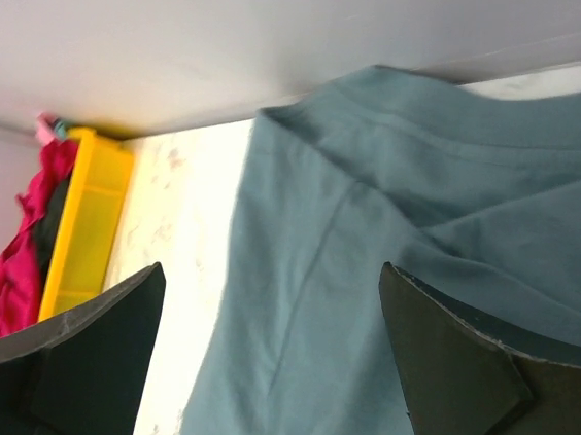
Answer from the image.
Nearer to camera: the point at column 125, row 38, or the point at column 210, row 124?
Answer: The point at column 125, row 38.
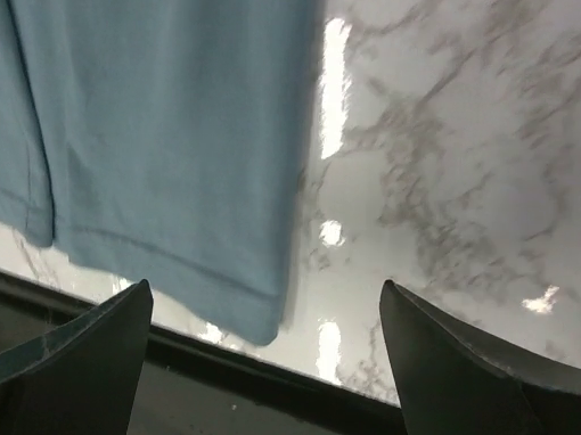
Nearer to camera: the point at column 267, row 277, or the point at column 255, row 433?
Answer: The point at column 267, row 277.
